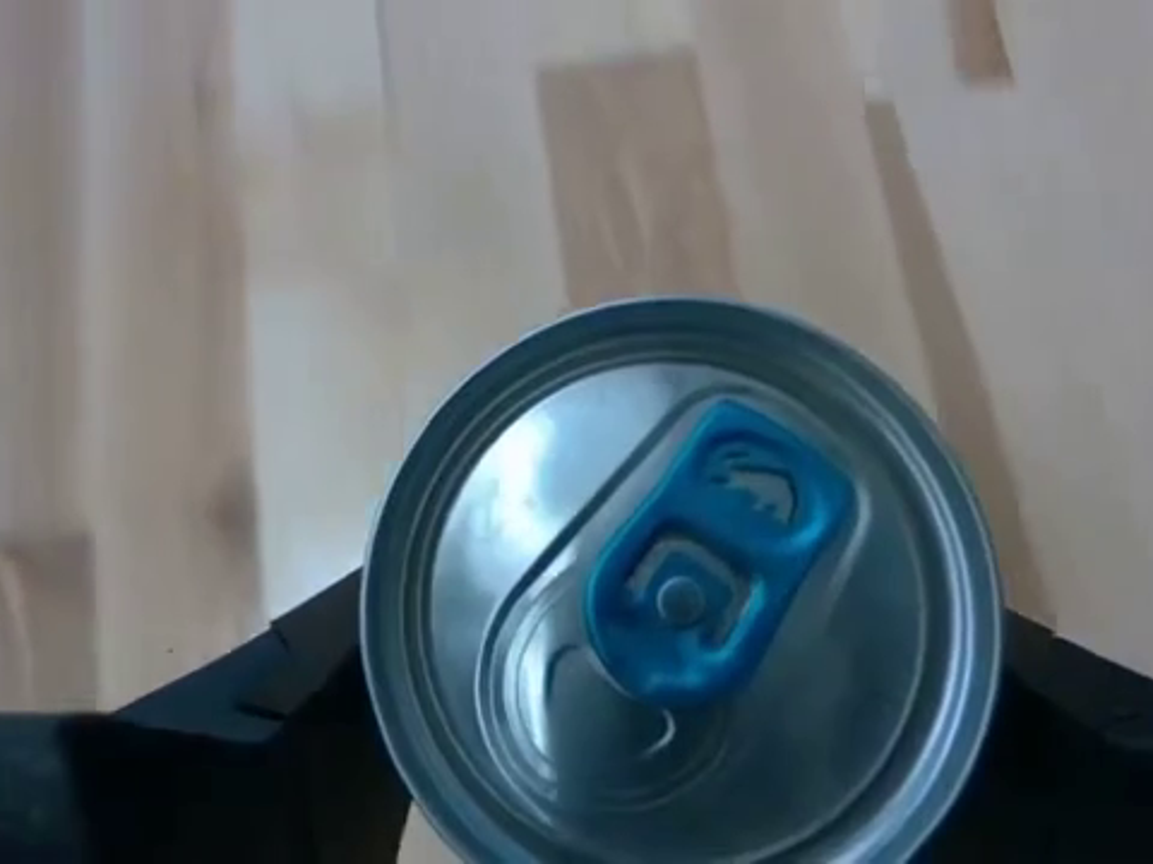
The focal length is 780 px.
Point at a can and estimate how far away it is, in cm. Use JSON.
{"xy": [683, 596], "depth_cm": 6.9}
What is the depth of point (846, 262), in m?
0.210
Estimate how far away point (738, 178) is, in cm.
21.5
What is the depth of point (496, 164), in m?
0.218
